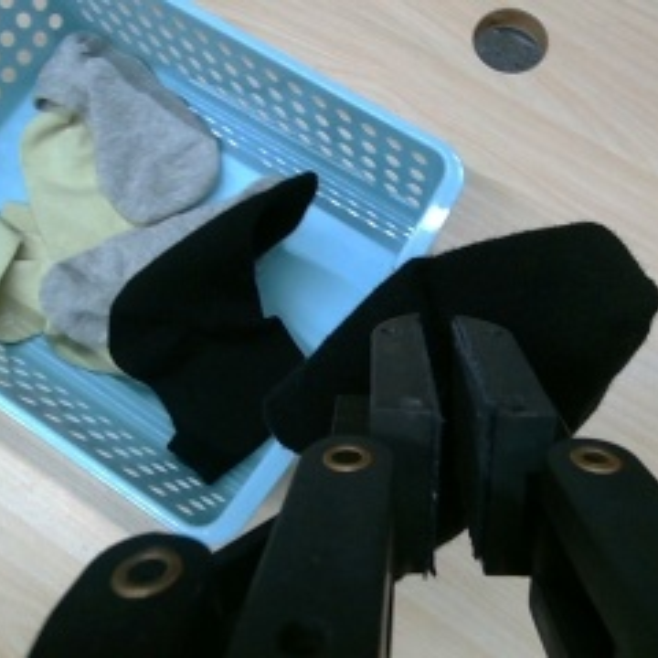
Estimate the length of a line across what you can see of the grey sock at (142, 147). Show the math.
Real span ≈ 12.7 cm
Edge pixels: (53, 58), (197, 201)
Span in pixels = √((197 − 53)² + (201 − 58)²) = 203 px
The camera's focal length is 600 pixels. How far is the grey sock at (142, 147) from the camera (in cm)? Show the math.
Distance = focal length × real span ÷ span in pixels = 600 × 12.7 ÷ 203 = 37.5 cm
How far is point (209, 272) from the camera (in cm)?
30.0
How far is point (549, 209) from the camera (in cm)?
36.6
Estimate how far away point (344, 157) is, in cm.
34.3
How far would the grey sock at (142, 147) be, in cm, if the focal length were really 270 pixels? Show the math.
Distance = focal length × real span ÷ span in pixels = 270 × 12.7 ÷ 203 = 16.9 cm
